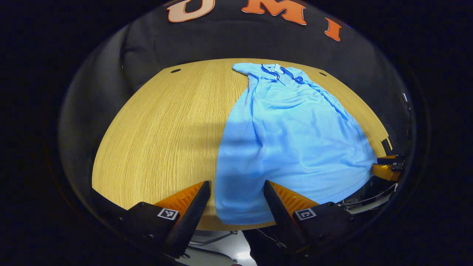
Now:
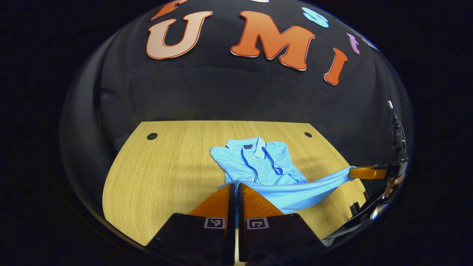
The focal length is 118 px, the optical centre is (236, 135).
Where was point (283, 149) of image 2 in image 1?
[300, 72]
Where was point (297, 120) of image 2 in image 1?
[309, 63]
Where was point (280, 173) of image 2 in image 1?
[300, 81]
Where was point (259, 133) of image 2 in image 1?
[276, 63]
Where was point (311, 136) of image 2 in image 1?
[325, 75]
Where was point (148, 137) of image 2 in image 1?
[172, 72]
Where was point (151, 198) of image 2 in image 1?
[170, 100]
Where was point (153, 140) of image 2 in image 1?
[177, 72]
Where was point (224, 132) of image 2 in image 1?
[244, 63]
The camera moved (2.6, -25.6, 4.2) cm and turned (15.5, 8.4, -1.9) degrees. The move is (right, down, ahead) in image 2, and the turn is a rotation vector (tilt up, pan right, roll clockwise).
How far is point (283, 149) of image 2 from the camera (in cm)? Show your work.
Same point in image 1: (300, 72)
Lens distortion: too large to triangulate
Estimated depth ≈ 47.9 cm
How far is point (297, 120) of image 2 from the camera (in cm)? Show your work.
Same point in image 1: (309, 63)
Lens distortion: too large to triangulate
Estimated depth ≈ 69.9 cm
